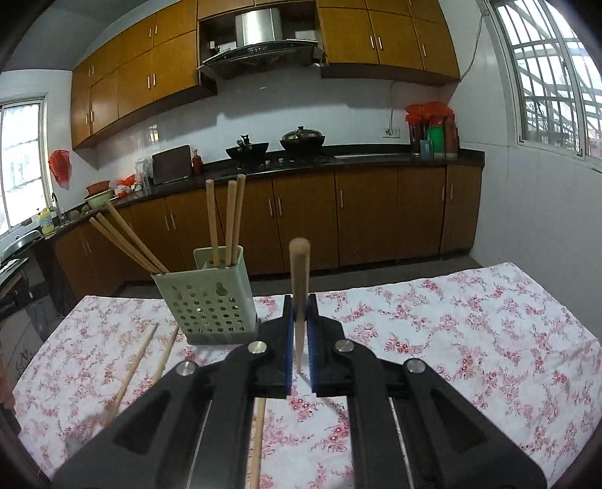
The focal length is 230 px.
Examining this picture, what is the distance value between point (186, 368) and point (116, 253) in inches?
86.04

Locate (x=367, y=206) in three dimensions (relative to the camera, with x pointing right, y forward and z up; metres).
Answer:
(0.434, 1.430, 0.252)

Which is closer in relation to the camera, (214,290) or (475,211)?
(214,290)

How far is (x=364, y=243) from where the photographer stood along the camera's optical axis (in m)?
1.540

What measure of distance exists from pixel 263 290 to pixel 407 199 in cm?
115.2

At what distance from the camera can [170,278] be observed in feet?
0.903

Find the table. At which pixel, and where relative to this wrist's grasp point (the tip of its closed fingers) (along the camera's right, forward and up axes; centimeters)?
[452, 339], offset (23.9, 15.5, -11.1)

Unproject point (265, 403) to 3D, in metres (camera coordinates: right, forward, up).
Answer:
(-0.043, 0.238, -0.198)

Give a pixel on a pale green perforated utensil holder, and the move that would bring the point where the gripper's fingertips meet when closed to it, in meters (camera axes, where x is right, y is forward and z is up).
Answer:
(210, 296), offset (-0.124, 0.168, -0.034)

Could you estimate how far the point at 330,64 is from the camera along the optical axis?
1233 millimetres

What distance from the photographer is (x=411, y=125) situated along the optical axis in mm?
1606

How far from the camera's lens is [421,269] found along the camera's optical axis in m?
1.528

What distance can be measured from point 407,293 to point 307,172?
109.3 cm

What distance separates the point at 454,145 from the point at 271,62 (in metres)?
1.621

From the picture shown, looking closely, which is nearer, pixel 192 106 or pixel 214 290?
pixel 214 290

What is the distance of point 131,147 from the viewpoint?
1740 mm

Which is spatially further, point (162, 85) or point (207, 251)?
point (162, 85)

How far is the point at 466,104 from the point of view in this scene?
1.236 m

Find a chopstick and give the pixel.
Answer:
(299, 271)

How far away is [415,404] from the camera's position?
0.156 feet
